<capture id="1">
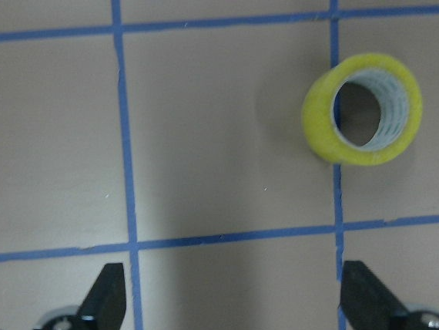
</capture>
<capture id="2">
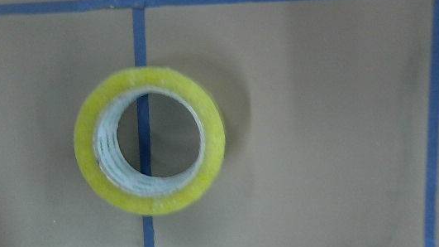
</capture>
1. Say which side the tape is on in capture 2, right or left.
left
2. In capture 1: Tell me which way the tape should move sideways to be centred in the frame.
left
